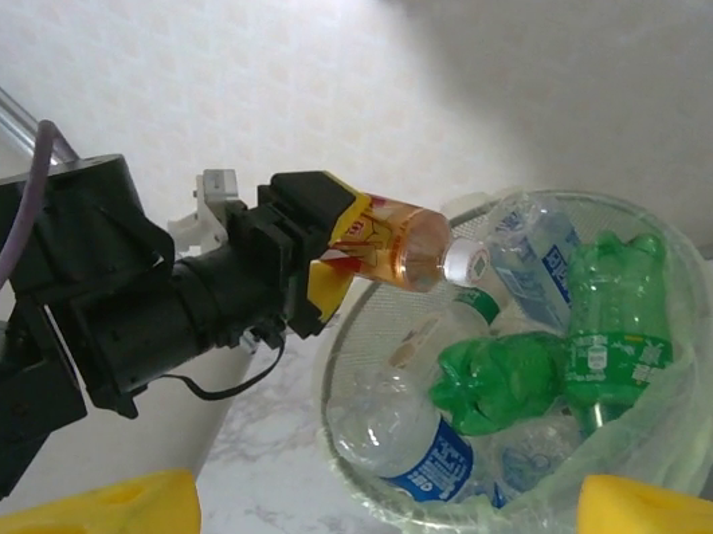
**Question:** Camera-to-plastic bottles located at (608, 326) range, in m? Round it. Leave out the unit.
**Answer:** 0.31

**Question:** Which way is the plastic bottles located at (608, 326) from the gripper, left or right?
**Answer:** right

